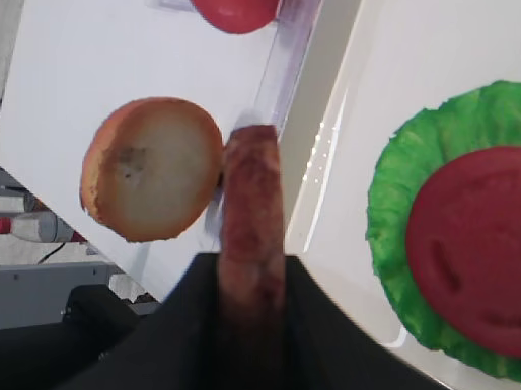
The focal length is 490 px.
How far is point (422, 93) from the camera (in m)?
0.257
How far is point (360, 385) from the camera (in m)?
0.065
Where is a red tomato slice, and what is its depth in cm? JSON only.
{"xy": [489, 228], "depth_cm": 20.0}
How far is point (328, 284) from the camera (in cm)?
28.6
